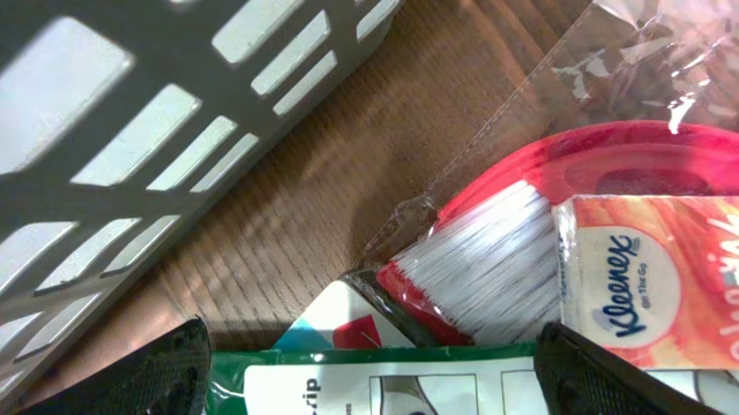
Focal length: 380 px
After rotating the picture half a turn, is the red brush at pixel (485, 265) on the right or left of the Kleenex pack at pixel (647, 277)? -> Right.
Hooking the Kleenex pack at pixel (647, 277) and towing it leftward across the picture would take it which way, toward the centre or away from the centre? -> Toward the centre.
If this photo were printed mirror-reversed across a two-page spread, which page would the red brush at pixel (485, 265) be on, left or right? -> Left.
